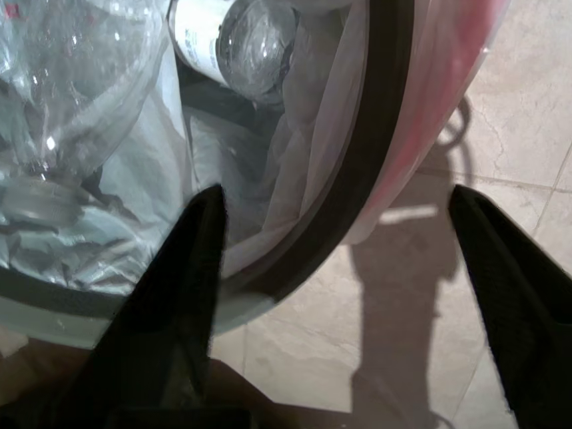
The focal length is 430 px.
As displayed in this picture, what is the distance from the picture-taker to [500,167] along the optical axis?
42.5cm

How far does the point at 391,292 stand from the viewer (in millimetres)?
513

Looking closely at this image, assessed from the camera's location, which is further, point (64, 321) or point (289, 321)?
point (289, 321)

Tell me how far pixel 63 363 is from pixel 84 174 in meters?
0.53

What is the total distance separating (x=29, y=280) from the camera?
0.686 feet

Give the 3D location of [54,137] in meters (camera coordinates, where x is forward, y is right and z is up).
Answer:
(0.216, -0.113, 0.038)

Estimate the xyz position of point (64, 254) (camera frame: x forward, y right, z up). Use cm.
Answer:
(21.4, -10.8, -1.9)

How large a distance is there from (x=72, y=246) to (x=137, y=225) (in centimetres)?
3.3

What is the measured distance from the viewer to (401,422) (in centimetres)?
61.7

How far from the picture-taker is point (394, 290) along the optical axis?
51.1cm

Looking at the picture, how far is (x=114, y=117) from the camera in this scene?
0.24 metres

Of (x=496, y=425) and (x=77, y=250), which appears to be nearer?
(x=77, y=250)

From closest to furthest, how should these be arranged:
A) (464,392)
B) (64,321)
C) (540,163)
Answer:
(64,321) → (540,163) → (464,392)

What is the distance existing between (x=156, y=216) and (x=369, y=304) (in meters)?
0.37

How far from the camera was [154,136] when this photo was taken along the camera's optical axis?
233mm

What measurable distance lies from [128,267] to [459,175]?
1.139 feet

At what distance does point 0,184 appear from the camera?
214mm
